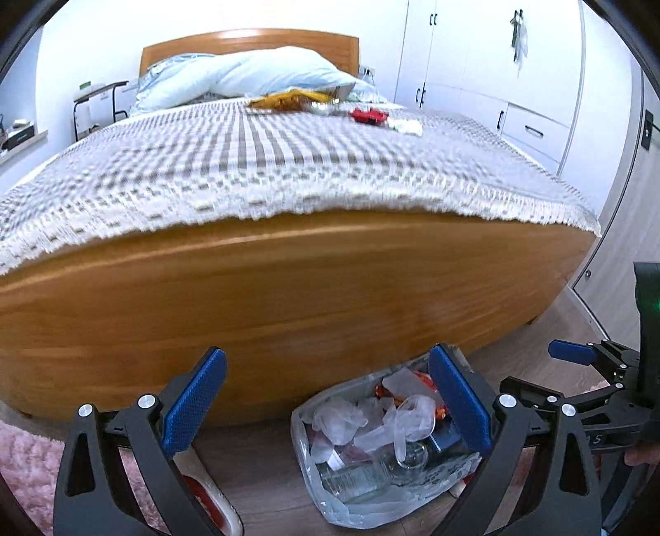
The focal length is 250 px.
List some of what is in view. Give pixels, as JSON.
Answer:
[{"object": "bed", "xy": [289, 173]}, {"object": "wooden footboard", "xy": [289, 289]}]

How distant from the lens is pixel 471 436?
2.48 inches
